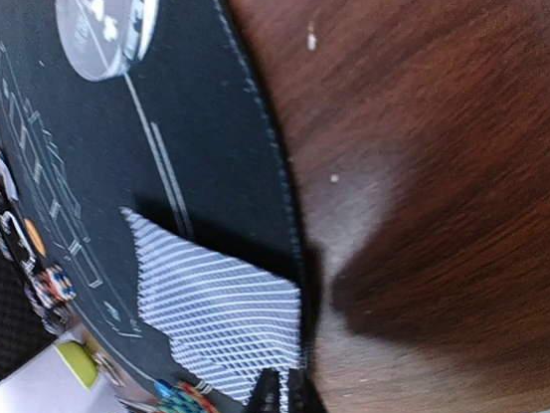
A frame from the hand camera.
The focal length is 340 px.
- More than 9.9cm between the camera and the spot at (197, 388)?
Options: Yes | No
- Yes
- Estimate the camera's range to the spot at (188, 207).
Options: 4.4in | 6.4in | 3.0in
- 4.4in
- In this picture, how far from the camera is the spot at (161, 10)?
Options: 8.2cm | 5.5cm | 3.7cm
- 8.2cm
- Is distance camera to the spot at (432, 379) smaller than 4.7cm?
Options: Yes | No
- No
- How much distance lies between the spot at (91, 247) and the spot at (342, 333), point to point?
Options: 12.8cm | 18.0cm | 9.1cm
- 18.0cm
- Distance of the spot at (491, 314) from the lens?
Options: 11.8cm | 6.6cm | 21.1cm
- 6.6cm
